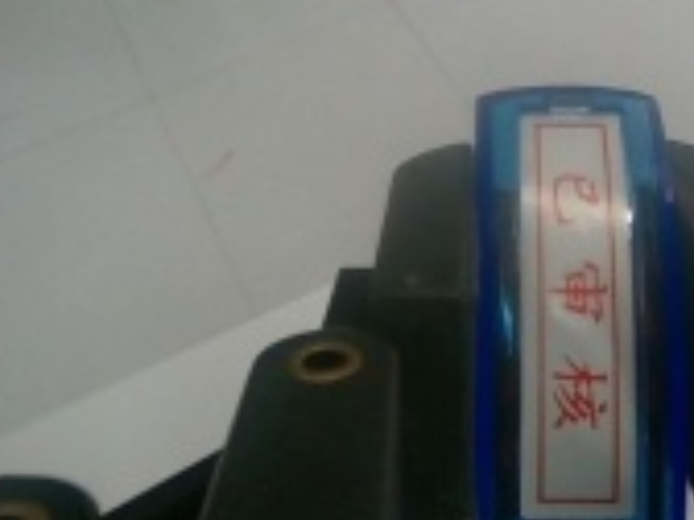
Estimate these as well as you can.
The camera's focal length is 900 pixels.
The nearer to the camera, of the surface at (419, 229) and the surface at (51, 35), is the surface at (419, 229).
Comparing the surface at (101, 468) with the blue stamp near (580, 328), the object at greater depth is the surface at (101, 468).
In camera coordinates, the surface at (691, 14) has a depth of 302 millimetres.
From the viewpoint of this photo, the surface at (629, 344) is 83 millimetres away.
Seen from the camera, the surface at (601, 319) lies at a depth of 83 millimetres.
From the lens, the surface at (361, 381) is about 70 millimetres away.
